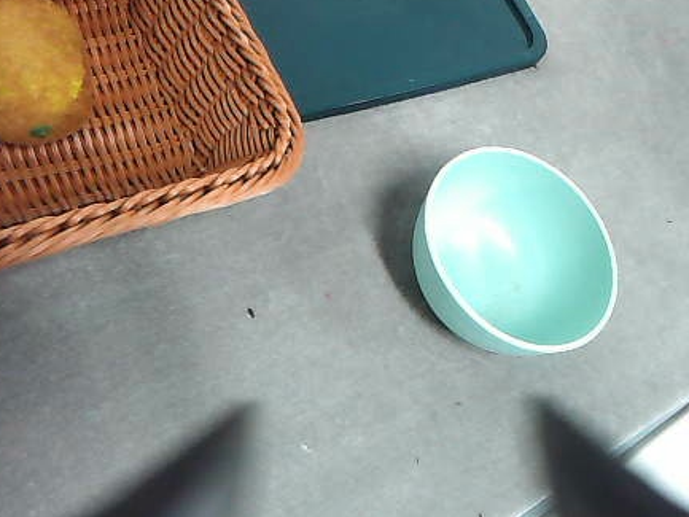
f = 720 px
How distant is the point at (x=245, y=99) from the golden fruit @ (x=23, y=70)?
approximately 9.8 centimeters

depth of the golden fruit @ (x=23, y=70)
approximately 31.4 centimeters

how far apart the wicker basket @ (x=217, y=101) and the point at (x=147, y=11)
approximately 7.0 centimeters

Find how much deeper the point at (x=223, y=37) is than the point at (x=610, y=505) in this image.
approximately 28.0 centimeters

What's the distance from my viewpoint to the point at (x=503, y=48)?
approximately 51.9 centimeters

